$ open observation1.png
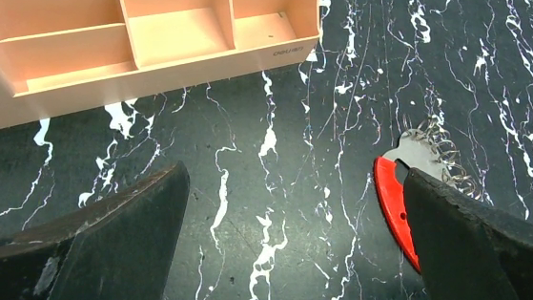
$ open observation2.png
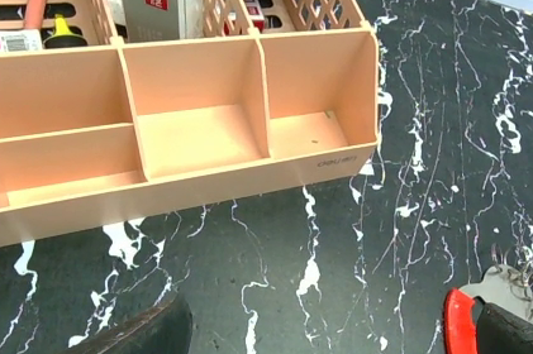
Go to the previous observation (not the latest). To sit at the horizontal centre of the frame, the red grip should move left.
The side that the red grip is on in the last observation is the right.
